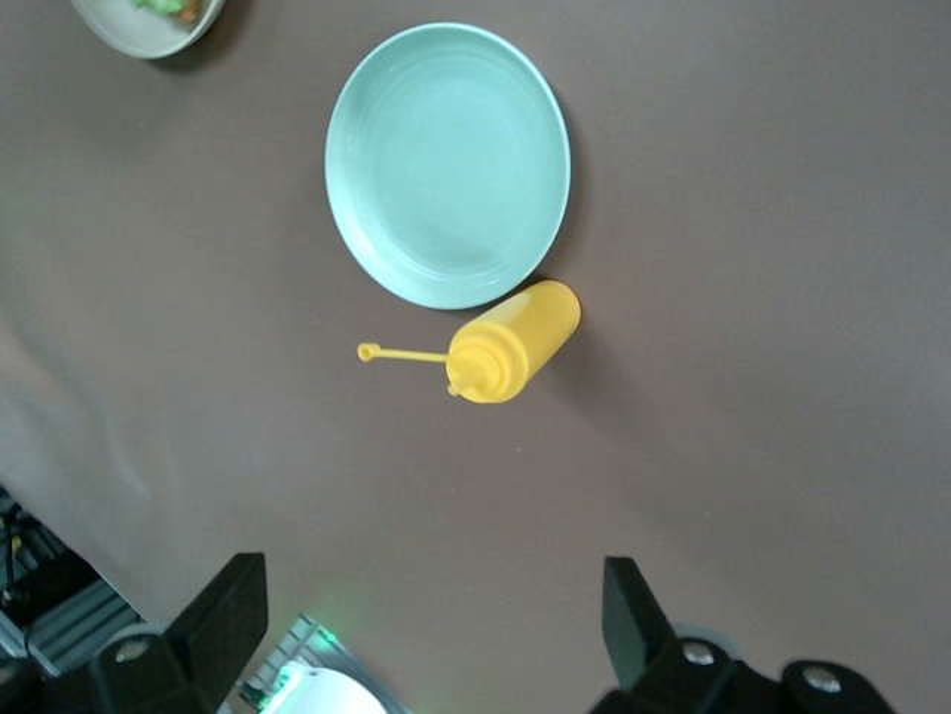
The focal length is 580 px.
**Question:** Can you tell how far the mint-green plate at column 448, row 167 is from the camera (inches)?
**Answer:** It's 17.2 in away.

**Question:** Can you tell how far the yellow bottle at column 497, row 350 is from the camera (inches)?
**Answer:** It's 12.0 in away.

**Question:** Where does the yellow bottle at column 497, row 350 sit, left or right, with respect to the gripper?
**Answer:** I'd say right.

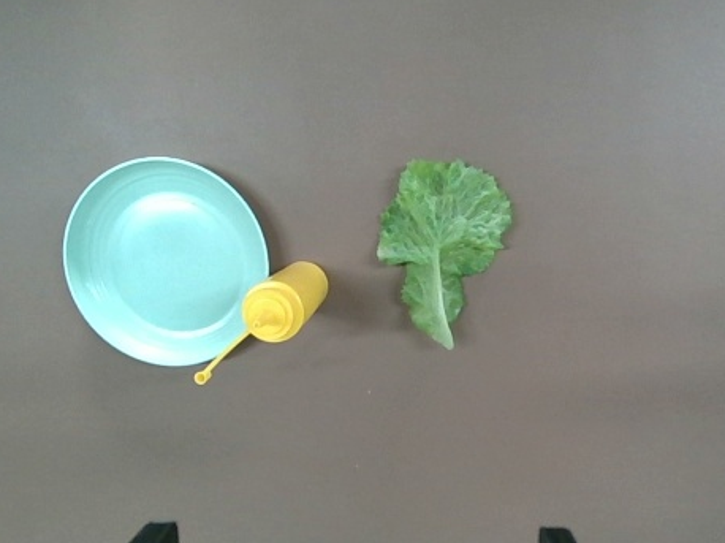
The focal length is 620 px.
**Question:** Can you tell how far the lettuce leaf at column 444, row 224 is from the camera (inches)?
**Answer:** It's 22.4 in away.

**Question:** Where does the lettuce leaf at column 444, row 224 sit, left or right, with respect to the gripper?
**Answer:** I'd say right.

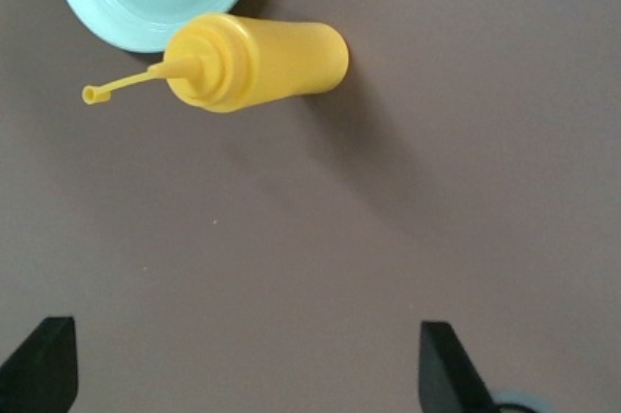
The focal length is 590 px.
**Question:** Can you tell how far the yellow squeeze bottle at column 224, row 64 is from the camera (inches)?
**Answer:** It's 10.1 in away.

**Question:** Where does the yellow squeeze bottle at column 224, row 64 sit, left or right, with respect to the gripper?
**Answer:** I'd say left.

